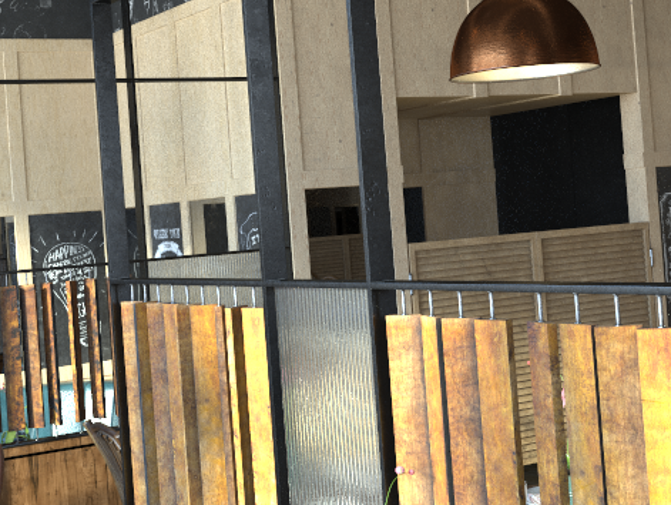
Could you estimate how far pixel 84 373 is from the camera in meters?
6.29

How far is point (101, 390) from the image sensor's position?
4.46m

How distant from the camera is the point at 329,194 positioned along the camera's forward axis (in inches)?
197

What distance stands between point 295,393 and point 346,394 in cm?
17

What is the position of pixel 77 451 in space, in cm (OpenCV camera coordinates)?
(-91, 70, 442)

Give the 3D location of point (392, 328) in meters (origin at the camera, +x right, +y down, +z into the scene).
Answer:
(0.09, 0.12, 2.03)

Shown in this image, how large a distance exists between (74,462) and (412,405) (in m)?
2.66

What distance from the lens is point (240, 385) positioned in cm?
248

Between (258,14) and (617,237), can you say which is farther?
(617,237)

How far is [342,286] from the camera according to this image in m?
2.12

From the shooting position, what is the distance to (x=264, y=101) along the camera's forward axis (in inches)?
92.2

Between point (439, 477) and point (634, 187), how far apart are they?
429cm

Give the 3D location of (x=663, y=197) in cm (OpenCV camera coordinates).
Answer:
(154, -26, 604)

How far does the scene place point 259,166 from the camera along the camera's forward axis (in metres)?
2.34

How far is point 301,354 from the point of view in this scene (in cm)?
228

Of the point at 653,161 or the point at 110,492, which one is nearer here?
the point at 110,492

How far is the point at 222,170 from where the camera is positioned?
5350 mm

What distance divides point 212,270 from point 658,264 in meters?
2.33

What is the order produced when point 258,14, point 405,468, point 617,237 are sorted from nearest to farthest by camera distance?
1. point 405,468
2. point 258,14
3. point 617,237

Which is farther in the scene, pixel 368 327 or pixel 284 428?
pixel 284 428

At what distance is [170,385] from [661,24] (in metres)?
4.06

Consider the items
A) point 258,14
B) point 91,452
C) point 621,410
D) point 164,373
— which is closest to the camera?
point 621,410

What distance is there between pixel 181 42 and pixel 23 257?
1398mm
